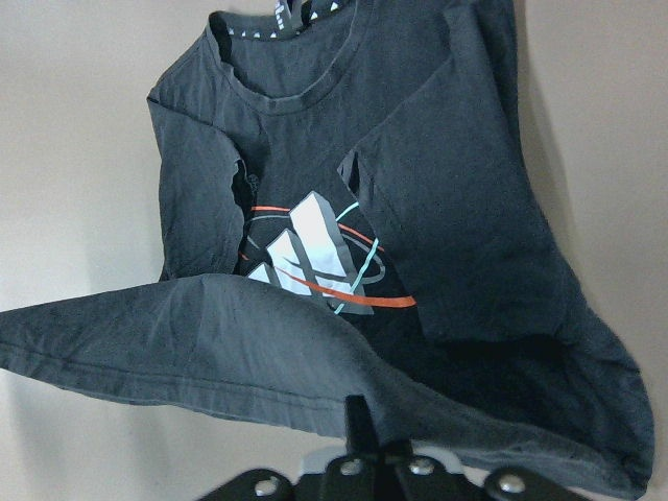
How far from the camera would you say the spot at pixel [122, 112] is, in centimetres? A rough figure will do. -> Approx. 65 centimetres
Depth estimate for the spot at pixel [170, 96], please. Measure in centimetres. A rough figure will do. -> Approx. 56 centimetres
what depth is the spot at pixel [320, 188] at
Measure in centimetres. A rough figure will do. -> Approx. 46 centimetres
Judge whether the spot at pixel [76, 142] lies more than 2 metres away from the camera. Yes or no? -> No
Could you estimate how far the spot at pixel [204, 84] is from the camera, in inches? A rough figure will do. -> Approx. 21 inches
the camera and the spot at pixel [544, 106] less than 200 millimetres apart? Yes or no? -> No
